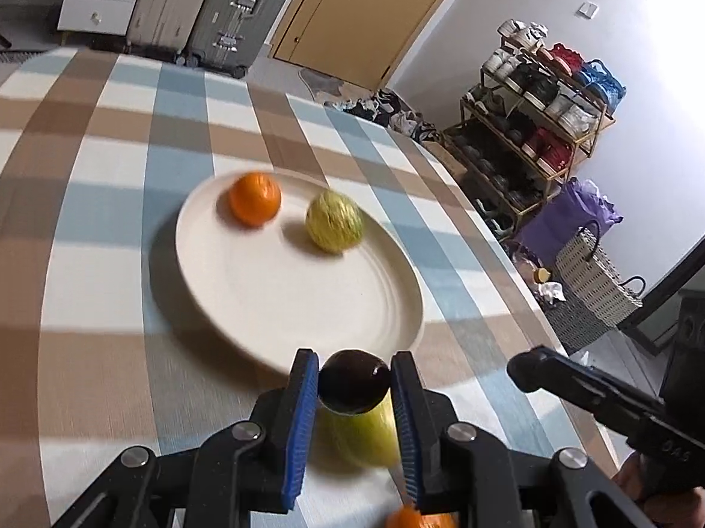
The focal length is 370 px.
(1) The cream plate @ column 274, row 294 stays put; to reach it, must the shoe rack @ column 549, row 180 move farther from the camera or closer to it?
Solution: closer
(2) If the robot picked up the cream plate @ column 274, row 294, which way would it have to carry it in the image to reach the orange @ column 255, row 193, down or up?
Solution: up
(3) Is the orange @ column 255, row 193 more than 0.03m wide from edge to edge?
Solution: yes
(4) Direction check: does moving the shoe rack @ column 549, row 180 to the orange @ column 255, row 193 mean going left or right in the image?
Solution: left
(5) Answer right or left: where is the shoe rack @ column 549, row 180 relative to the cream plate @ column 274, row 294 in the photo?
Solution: right
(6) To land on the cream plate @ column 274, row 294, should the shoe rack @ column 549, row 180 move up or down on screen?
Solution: down
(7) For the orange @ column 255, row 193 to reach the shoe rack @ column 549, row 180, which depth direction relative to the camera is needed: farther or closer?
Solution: farther
